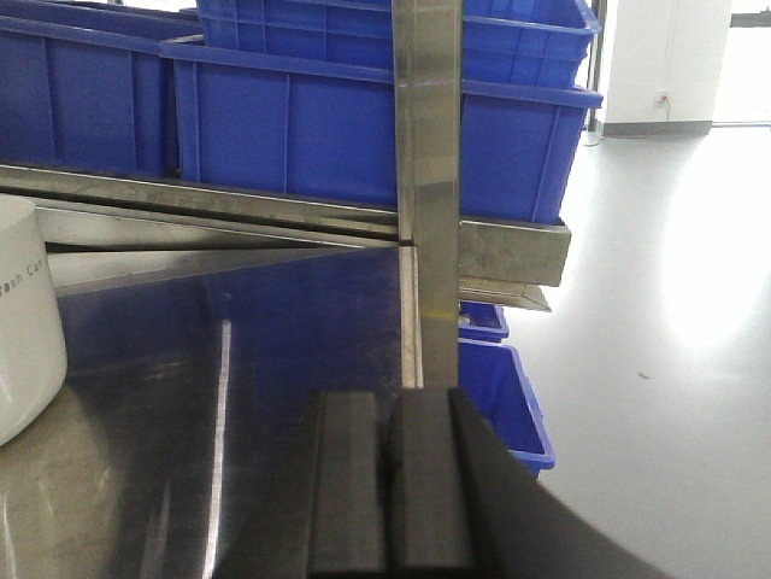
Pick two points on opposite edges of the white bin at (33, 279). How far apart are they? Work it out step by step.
True span ~ 12.8 cm
Edge pixels: (33, 203), (33, 420)
Span in the image = 420 - 203 = 217 px
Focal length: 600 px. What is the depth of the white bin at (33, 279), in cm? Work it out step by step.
Depth = focal length * true span / span in the image = 600 * 12.8 / 217 = 35.4 cm
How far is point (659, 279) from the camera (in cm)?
248.6
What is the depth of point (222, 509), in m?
0.30
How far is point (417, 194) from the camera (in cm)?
60.0
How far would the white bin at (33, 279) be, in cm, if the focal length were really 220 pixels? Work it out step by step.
Depth = focal length * true span / span in the image = 220 * 12.8 / 217 = 13.0 cm
